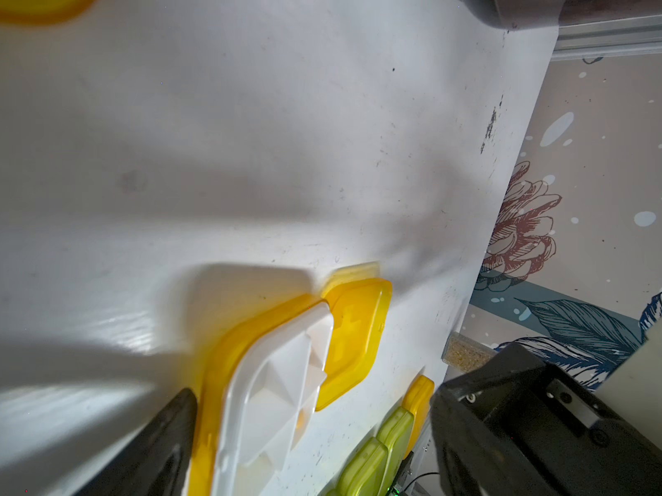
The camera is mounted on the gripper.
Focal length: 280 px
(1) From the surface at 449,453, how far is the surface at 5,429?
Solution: Somewhere around 115 mm.
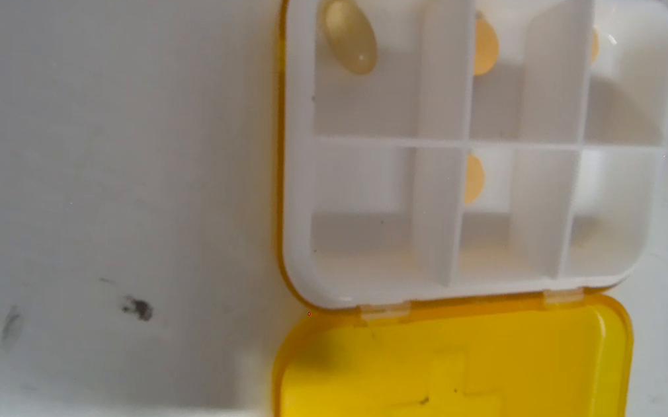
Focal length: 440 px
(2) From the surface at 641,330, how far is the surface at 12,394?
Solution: Somewhere around 168 mm.
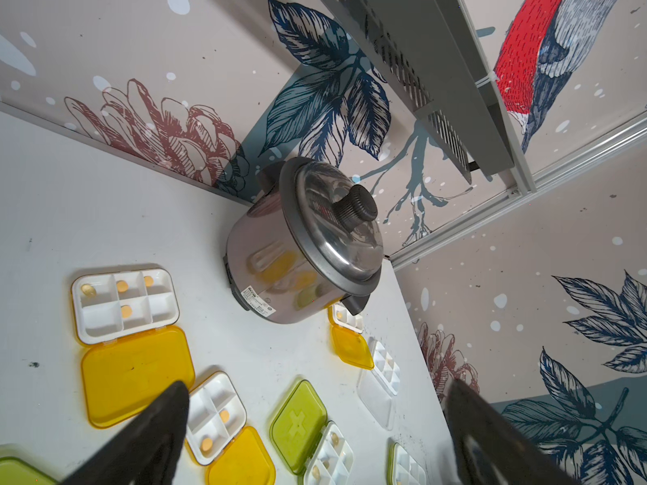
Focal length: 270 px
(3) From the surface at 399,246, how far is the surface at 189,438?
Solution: Somewhere around 763 mm.
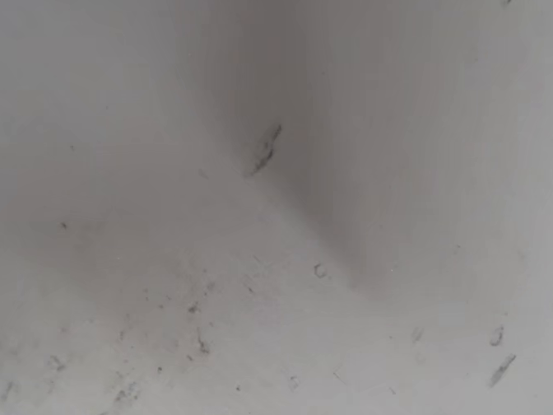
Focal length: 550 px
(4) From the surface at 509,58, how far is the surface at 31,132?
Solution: Somewhere around 116 mm.
